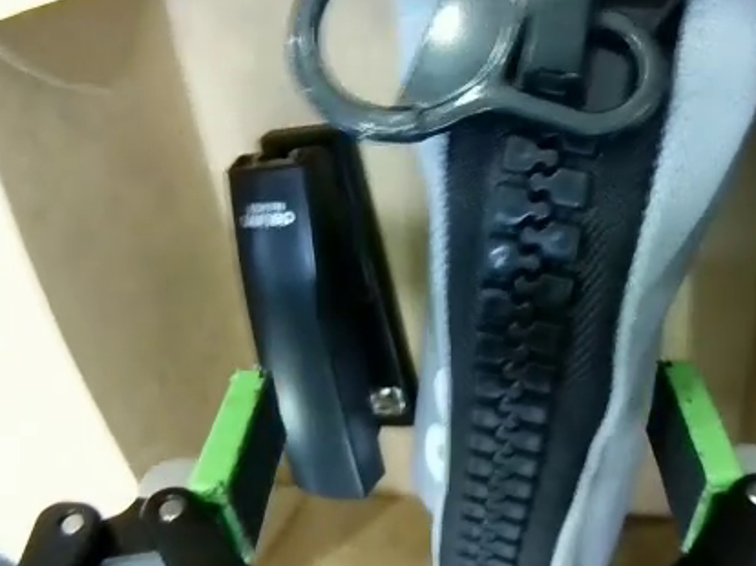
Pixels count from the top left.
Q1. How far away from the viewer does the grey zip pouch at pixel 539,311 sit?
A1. approx. 10.5 centimeters

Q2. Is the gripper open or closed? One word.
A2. Open

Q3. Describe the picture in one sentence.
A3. A gripper with green-edged fingers is over a cardboard box holding a black stapler and a pale grey fabric pouch with a chunky black zip.

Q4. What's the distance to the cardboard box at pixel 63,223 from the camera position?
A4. approx. 16.4 centimeters

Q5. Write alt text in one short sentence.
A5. A black stapler lies beside a grey zipped pouch in a cardboard box.

